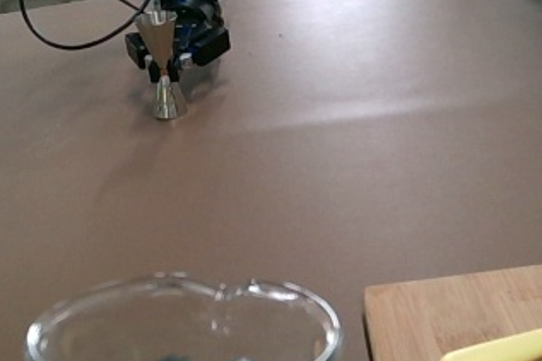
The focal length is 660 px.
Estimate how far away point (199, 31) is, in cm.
81.9
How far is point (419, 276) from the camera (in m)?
0.445
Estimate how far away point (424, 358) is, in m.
0.356
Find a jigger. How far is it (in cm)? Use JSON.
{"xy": [154, 24], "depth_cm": 73.9}
